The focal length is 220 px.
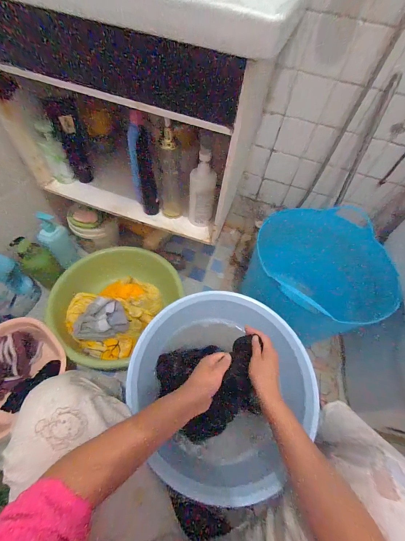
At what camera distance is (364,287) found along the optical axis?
727 millimetres

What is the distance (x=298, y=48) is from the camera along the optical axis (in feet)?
1.959

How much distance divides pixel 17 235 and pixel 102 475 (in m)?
0.711

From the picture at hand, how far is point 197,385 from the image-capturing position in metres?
0.369

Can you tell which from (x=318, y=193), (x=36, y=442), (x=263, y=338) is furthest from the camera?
(x=318, y=193)

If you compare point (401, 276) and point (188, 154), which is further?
point (401, 276)

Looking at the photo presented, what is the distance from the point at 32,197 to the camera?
0.719 meters

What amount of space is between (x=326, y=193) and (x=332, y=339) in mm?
520

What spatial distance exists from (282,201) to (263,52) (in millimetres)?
453

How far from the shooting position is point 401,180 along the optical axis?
73.6cm

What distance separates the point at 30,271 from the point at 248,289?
0.812 metres

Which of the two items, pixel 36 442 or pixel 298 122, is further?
pixel 298 122

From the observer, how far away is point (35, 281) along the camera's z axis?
0.763 m

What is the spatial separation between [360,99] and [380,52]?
0.298 feet

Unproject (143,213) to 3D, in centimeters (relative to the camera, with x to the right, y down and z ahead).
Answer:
(-18.0, -17.5, 68.8)

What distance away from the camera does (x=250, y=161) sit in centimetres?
85.8

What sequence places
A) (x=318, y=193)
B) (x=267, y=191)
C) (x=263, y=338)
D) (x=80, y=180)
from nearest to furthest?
(x=263, y=338), (x=80, y=180), (x=318, y=193), (x=267, y=191)

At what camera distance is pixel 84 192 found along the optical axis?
28.51 inches

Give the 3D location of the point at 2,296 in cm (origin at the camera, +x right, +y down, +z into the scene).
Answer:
(-59.1, 7.6, 66.1)

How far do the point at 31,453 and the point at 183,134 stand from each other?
58.7 cm

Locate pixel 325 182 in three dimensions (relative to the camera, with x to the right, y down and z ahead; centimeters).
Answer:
(42.1, -30.0, 76.8)

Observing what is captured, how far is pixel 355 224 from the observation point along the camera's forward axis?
0.761 meters

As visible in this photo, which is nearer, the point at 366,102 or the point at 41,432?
the point at 41,432
